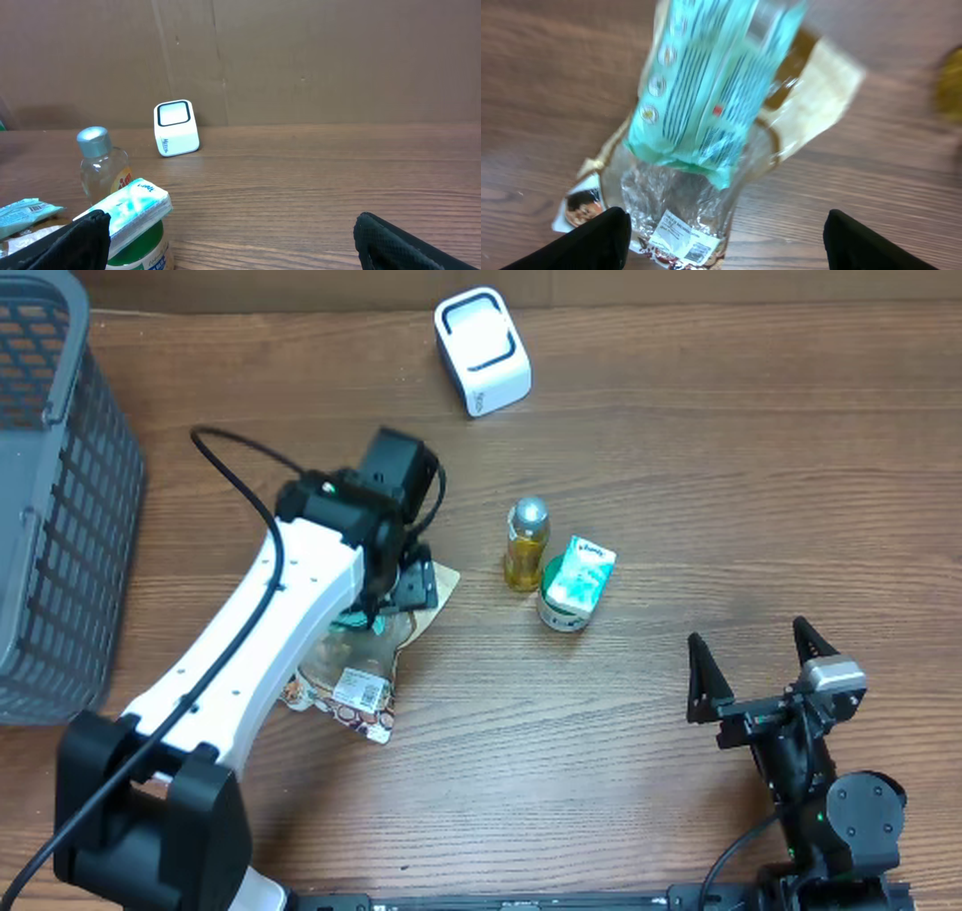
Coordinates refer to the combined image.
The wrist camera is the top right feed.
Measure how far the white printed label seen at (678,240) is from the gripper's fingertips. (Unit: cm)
about 11.2 cm
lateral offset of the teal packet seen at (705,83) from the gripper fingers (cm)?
left 0.9 cm
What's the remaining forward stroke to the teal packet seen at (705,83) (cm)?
about 7.1 cm
